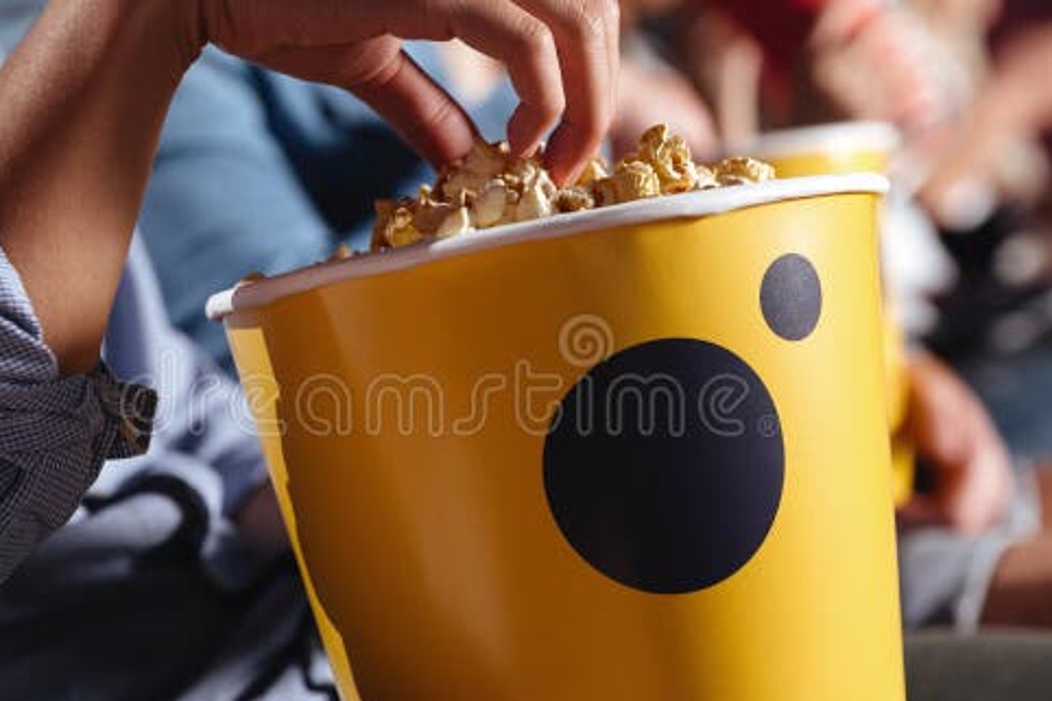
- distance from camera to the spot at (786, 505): 71.7 centimetres.
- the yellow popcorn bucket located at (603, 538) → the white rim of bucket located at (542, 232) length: 8.9 centimetres.
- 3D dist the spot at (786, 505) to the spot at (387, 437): 11.7 centimetres.
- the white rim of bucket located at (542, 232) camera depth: 68.3 centimetres.
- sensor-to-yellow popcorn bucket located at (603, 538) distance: 70.2 centimetres.
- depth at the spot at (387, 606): 73.4 centimetres.
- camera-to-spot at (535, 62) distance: 72.0 centimetres.
